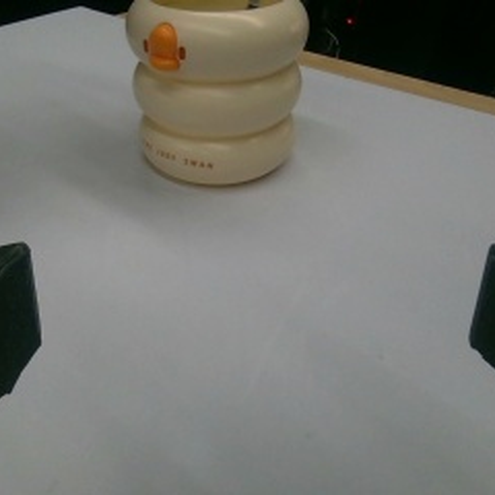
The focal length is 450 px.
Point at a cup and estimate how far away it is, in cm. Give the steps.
Pixel: (221, 102)
Opposite edges: (135, 92), (300, 92)
Size in the image = 300 - 135 = 165 px
Real size ~ 9.5 cm
Distance = focal length * real size / size in the image = 450 * 9.5 / 165 = 25.9 cm
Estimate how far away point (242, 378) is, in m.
0.177
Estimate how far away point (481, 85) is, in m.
1.482
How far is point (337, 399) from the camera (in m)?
0.170
